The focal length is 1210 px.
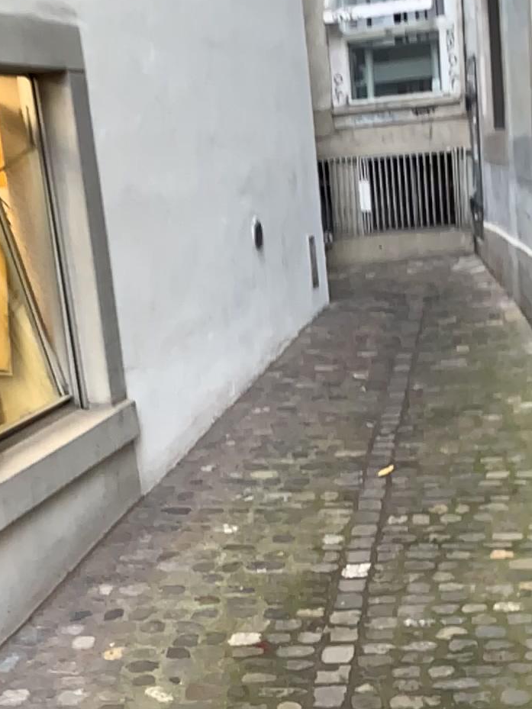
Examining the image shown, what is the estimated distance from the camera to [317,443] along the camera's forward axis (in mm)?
4872

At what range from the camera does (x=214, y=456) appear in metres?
4.83

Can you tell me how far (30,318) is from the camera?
4250 mm

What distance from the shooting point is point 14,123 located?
4.18 metres

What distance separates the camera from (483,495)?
4.20 m

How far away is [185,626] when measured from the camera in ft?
11.3

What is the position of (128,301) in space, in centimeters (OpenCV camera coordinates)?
(-51, -20, 456)

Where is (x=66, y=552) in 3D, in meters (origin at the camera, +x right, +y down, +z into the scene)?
(-0.64, 0.64, 3.89)

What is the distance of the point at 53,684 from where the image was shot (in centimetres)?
320

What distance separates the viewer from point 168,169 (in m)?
4.96

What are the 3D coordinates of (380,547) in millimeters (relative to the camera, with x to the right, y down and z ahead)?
(366, 617, 3864)

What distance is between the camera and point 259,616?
11.4ft
